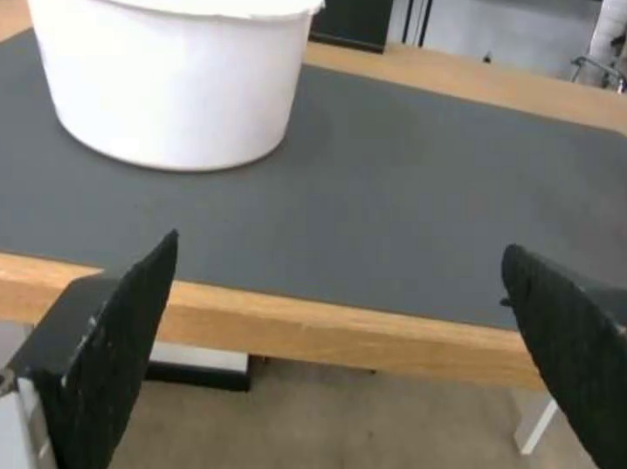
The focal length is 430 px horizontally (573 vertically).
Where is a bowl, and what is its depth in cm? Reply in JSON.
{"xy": [166, 73], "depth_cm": 26.4}
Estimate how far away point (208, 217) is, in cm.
28.0
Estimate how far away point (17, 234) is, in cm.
23.5
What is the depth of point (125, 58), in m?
0.257
